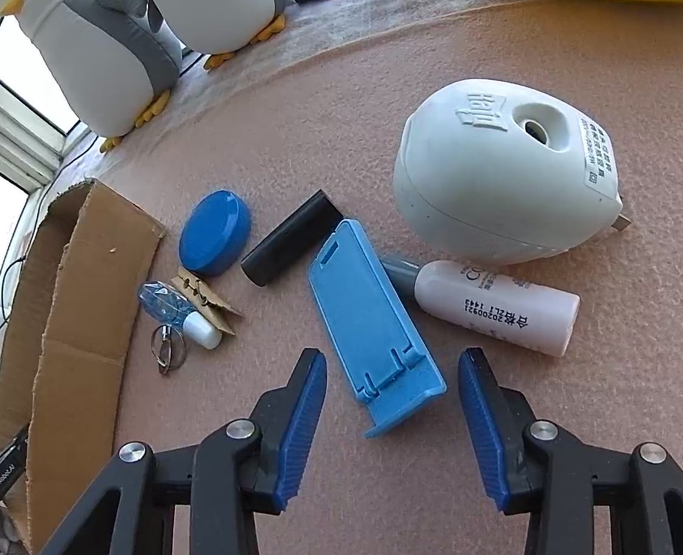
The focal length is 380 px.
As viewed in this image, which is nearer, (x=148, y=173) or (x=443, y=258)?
(x=443, y=258)

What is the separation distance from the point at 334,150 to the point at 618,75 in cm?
15.5

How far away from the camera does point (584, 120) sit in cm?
8.7

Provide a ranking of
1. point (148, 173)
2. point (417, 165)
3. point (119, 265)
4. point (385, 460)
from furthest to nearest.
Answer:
point (148, 173), point (119, 265), point (385, 460), point (417, 165)

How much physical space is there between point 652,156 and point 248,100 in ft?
0.88

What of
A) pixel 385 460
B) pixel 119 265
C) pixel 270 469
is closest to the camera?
pixel 270 469

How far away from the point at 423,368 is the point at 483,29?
0.20 meters

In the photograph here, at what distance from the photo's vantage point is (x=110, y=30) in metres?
0.29

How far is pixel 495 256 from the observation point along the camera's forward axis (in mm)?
105

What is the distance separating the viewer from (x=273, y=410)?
91 mm

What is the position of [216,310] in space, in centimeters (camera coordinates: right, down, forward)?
(-6.3, 1.7, 18.2)

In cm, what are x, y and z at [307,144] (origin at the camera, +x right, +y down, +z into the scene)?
(-2.0, -7.6, 20.6)

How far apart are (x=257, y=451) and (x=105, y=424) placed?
188 millimetres

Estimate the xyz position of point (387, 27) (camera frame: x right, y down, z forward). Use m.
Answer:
(0.028, -0.179, 0.225)

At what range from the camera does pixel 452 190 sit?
93 mm

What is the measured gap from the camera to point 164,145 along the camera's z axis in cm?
31.3

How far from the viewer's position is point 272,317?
17.1 centimetres

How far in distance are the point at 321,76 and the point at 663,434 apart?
268mm

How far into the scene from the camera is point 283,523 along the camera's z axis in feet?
0.43

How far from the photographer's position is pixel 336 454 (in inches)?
5.24

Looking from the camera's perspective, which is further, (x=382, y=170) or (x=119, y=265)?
(x=119, y=265)

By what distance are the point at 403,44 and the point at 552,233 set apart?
0.18m

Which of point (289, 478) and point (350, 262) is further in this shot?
point (350, 262)
